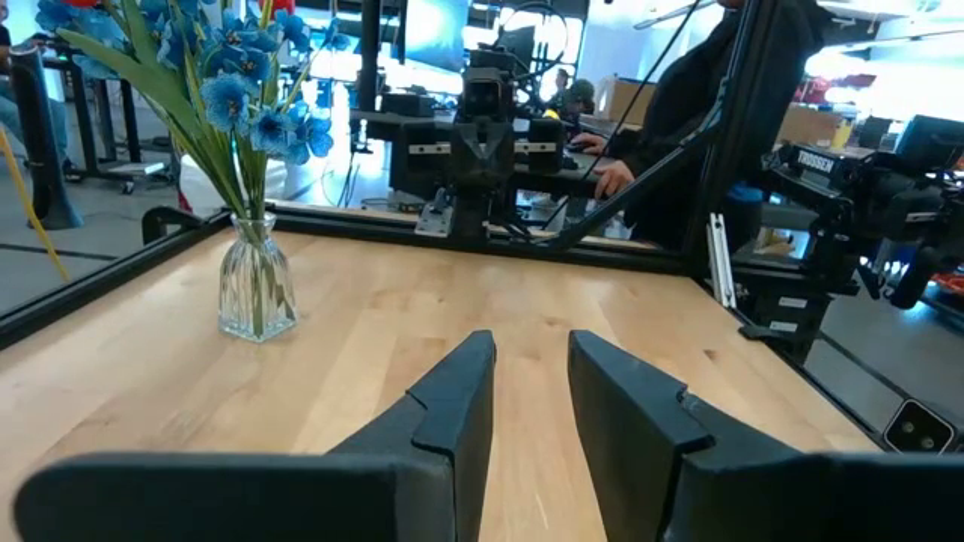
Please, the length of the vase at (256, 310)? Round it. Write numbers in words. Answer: Eleven centimetres.
